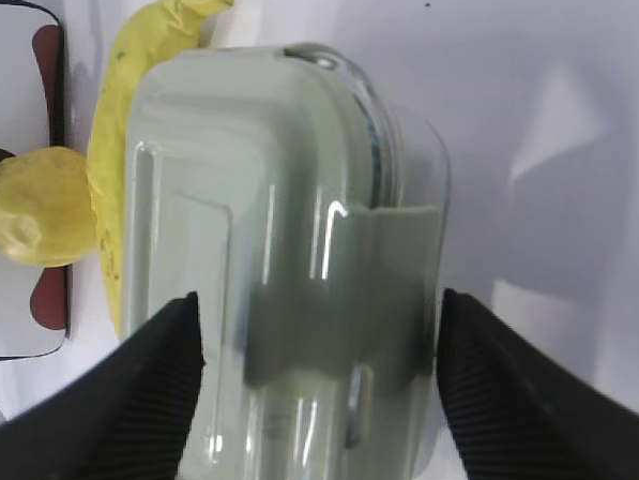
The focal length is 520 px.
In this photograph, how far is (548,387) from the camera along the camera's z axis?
0.080 metres

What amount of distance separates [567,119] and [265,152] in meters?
0.074

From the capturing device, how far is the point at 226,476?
0.450 feet

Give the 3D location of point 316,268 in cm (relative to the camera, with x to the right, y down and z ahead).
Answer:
(-0.1, 0.6, 11.0)

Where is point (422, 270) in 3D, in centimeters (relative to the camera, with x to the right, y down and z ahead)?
(2.3, 0.7, 11.9)

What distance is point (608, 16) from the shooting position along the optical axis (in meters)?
0.118

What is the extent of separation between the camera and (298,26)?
0.632ft

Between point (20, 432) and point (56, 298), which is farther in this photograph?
point (56, 298)

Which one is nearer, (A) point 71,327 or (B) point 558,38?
(B) point 558,38

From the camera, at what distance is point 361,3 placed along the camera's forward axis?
17.0 cm

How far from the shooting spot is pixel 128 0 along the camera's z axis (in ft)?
0.952

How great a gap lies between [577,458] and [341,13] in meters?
0.155

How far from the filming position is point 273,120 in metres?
0.111

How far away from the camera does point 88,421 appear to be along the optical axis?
7.3 centimetres

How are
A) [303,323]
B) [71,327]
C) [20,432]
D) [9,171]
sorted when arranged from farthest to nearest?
[71,327] > [9,171] > [303,323] > [20,432]

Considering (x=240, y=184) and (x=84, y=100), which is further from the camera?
(x=84, y=100)

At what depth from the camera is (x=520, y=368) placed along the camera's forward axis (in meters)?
0.086

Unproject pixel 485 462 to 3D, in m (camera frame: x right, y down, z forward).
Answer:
(0.029, 0.039, 0.095)

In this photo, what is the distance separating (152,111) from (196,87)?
0.022m

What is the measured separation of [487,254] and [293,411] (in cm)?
6.8

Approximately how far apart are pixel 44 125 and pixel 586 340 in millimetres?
352

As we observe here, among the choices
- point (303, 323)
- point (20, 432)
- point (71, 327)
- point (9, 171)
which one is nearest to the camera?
point (20, 432)

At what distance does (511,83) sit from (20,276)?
0.337 meters
